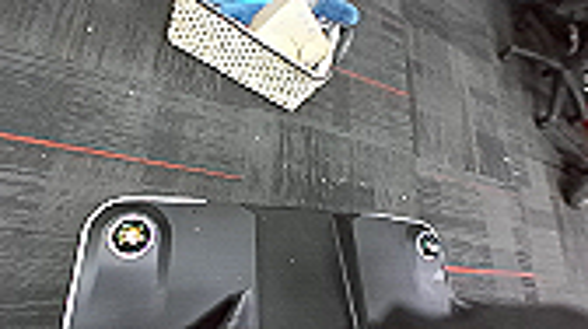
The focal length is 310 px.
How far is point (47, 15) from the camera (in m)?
0.675
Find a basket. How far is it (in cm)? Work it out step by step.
Pixel: (208, 33)
Endpoints: (174, 24), (318, 87)
Size in the image = √((318 - 174)² + (87 - 24)²) = 157 px
Real size ≈ 37.5 cm
Depth = focal length · real size / size in the image = 310 · 37.5 / 157 = 74.0 cm
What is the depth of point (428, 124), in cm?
121.1
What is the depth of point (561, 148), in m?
1.711
